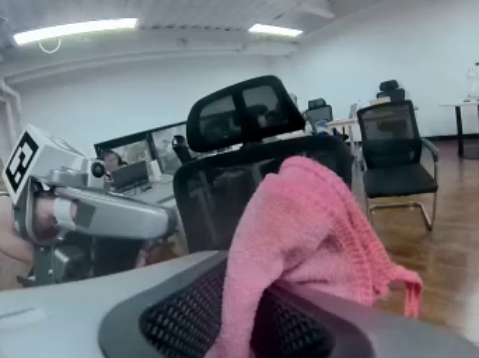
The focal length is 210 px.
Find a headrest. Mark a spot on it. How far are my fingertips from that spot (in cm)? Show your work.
Where the fingertips would meet: at (227, 254), depth ≈ 10.7 cm
Headrest: at (255, 109), depth ≈ 55.0 cm
Ahead = object depth - fingertip depth = 55.0 - 10.7 = 44.3 cm
Right of the fingertips ≈ 4.6 cm
Down from the fingertips ≈ -17.2 cm
Total distance = sqrt(ahead^2 + right^2 + down^2) = sqrt(44.3^2 + 4.6^2 + (-17.2)^2) = 47.7 cm
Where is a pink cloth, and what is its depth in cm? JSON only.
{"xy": [304, 231], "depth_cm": 9.1}
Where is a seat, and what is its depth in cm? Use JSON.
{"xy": [391, 141], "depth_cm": 155.2}
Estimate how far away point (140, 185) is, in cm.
192.7
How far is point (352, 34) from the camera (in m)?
3.52
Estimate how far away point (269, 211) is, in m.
0.09
